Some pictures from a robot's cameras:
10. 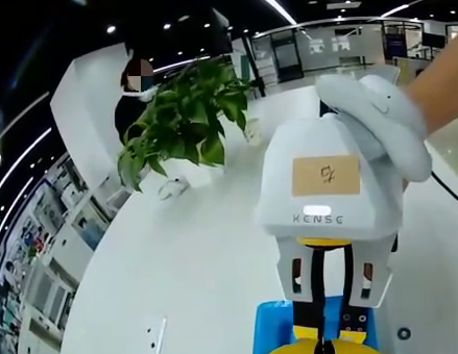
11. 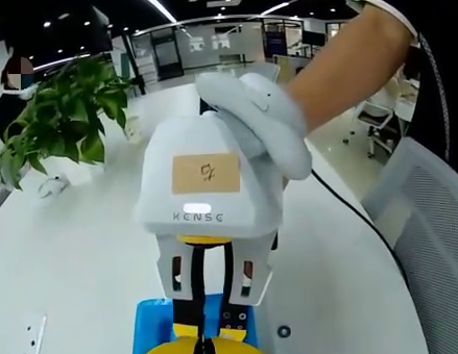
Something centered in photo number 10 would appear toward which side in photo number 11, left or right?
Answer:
left
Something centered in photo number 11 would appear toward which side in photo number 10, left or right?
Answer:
right
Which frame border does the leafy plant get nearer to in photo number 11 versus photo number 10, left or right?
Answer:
left
